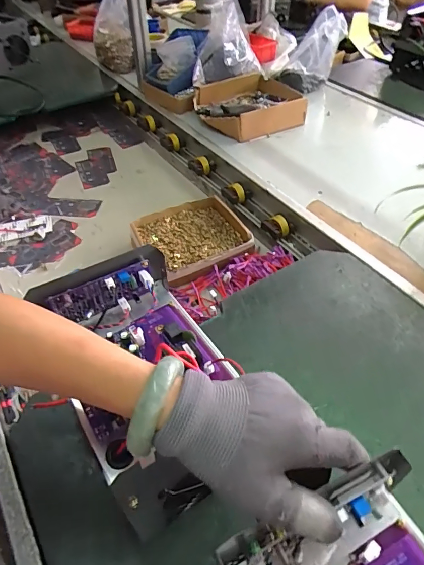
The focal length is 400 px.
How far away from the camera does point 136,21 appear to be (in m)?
2.091

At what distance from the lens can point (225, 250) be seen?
2.670 ft

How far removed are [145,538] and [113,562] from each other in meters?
0.041

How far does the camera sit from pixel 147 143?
1.213 meters

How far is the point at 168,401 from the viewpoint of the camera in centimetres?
26.7

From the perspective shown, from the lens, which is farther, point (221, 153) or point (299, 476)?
point (221, 153)

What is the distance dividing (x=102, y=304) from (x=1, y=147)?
1005 millimetres

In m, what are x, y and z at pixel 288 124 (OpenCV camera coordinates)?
(0.202, -0.417, 1.063)

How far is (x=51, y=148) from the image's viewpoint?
126.0 centimetres

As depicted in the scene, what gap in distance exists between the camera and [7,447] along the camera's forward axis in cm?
49.7

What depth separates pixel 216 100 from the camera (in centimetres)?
120.0

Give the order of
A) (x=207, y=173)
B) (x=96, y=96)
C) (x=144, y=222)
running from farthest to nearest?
(x=96, y=96) → (x=207, y=173) → (x=144, y=222)

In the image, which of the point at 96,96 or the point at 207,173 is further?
the point at 96,96

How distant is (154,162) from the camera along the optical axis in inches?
46.07

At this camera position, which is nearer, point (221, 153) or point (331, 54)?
point (221, 153)

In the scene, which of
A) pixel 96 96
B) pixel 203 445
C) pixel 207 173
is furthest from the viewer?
pixel 96 96

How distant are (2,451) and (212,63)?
1080mm

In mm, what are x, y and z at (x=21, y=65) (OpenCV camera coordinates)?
(-632, -721, 1342)

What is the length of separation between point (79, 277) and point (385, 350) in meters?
0.435

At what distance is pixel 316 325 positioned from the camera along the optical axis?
62.3 cm

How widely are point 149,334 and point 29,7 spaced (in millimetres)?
2584

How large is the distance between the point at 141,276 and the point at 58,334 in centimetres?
16.6

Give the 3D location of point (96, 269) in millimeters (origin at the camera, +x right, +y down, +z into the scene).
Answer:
(-122, -14, 426)
